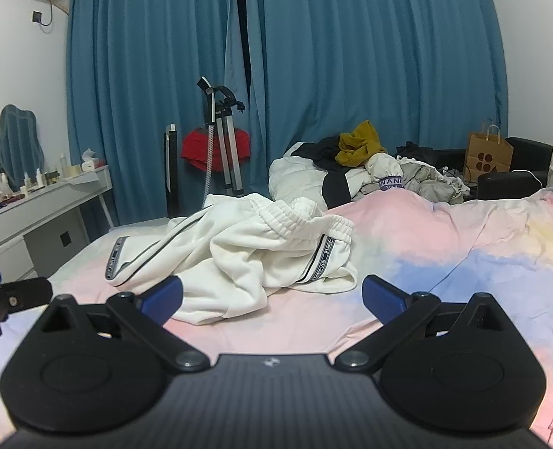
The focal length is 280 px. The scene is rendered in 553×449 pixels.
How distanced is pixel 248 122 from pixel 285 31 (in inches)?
24.17

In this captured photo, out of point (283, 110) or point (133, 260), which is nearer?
point (133, 260)

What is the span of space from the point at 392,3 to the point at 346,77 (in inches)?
24.78

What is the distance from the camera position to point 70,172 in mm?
1506

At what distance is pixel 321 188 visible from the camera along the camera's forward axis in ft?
3.984

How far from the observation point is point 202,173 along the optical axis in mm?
1712

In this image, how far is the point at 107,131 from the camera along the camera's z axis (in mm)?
1679

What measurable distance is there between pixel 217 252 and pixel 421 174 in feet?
3.485

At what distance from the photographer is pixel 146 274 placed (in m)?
0.405

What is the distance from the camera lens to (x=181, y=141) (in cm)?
165.6

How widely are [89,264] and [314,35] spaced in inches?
63.45

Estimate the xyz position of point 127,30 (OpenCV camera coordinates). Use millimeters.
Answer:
(-1042, -1339, 1388)

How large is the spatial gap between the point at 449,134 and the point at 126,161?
2207 mm

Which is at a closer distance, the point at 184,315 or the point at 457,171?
the point at 184,315

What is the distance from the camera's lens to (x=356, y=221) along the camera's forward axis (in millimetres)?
637

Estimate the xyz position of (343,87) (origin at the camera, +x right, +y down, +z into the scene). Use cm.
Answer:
(39.6, -80.7, 147.9)

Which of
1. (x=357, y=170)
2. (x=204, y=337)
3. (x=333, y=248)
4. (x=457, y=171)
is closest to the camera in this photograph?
(x=204, y=337)

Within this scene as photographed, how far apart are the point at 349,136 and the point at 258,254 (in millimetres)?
1046

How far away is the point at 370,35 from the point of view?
1.337m

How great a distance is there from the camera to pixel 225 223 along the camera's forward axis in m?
0.460

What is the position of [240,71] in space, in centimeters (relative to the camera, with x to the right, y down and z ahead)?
(-21.8, -93.3, 151.9)

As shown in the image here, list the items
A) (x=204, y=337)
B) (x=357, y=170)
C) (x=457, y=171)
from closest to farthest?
1. (x=204, y=337)
2. (x=357, y=170)
3. (x=457, y=171)
